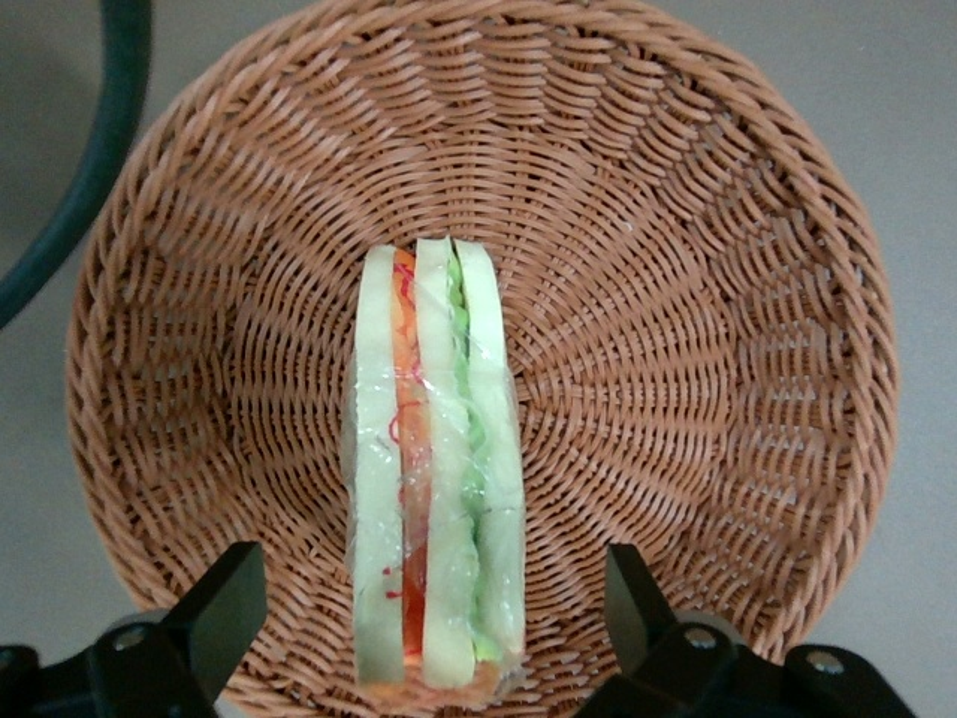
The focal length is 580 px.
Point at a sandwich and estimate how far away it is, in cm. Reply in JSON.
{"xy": [434, 494], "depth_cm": 16.4}
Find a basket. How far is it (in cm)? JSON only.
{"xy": [718, 299], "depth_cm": 23.8}
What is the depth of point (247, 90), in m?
0.20
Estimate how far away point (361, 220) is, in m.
0.24
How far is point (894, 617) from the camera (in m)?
0.27
